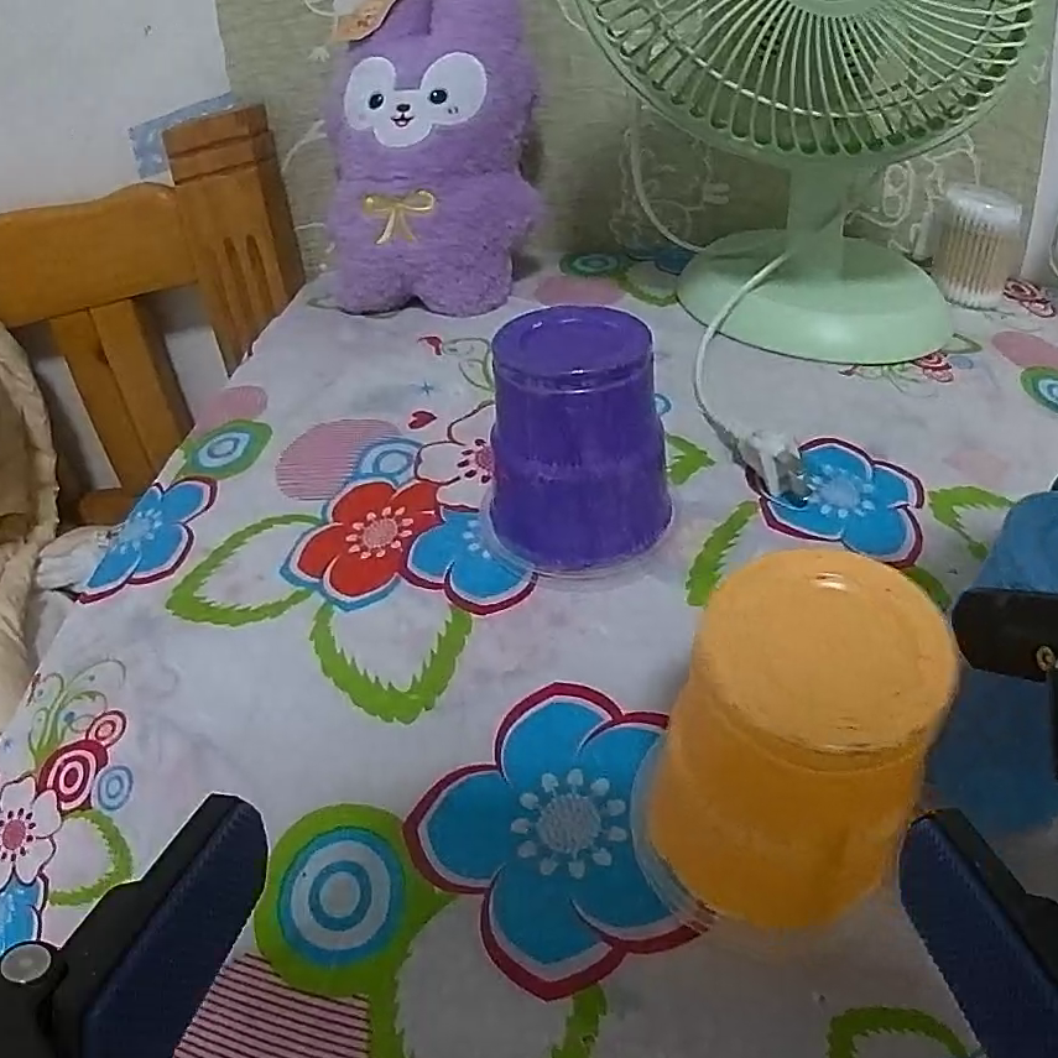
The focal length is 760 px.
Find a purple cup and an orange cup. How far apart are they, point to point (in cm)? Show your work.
Purple cup: pixel (580, 443), depth ≈ 24.0 cm
Orange cup: pixel (821, 678), depth ≈ 13.7 cm
Offset across the image ≈ 7.7 cm
Depth offset = 24.0 - 13.7 = 10.3 cm
Straight-line distance = √(offset across the image² + depth offset²) = √(7.7² + 10.3²) = 12.9 cm
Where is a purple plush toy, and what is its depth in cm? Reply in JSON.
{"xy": [430, 103], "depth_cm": 37.4}
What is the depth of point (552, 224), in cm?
50.8
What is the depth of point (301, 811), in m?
0.209
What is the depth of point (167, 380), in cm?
56.7
